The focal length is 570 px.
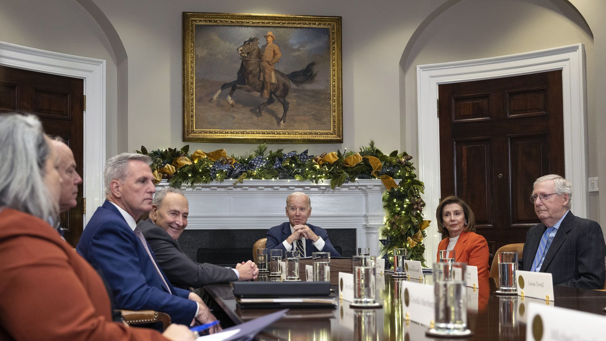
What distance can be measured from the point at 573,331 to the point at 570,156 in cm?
473

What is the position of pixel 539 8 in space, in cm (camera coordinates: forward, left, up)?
(551, -230, 158)

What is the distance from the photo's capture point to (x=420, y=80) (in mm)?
5922

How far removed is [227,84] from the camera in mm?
5680

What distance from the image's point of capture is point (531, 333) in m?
1.02

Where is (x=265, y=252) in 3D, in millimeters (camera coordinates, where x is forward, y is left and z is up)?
(3266, 217, -474)

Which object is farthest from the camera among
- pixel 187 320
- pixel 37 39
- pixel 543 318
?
pixel 37 39

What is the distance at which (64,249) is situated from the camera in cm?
116

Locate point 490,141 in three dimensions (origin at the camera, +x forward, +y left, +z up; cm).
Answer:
(564, -187, 29)

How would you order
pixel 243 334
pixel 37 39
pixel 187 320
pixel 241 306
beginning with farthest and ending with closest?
pixel 37 39 > pixel 187 320 > pixel 241 306 > pixel 243 334

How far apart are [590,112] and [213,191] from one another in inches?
139

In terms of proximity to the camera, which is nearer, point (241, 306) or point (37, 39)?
point (241, 306)

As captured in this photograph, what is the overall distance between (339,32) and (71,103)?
276 cm

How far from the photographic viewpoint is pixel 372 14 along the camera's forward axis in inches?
233

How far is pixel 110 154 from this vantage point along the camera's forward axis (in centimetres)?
564

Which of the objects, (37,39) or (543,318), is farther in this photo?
(37,39)

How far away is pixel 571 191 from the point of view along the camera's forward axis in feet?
10.2

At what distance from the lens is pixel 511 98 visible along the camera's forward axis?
5.57 metres

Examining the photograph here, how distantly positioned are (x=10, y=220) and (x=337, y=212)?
15.2 feet

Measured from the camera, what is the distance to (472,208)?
567 cm

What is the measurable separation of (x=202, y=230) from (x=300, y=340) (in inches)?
171

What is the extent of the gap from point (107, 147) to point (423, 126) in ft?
10.5

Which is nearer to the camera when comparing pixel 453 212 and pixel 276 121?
pixel 453 212
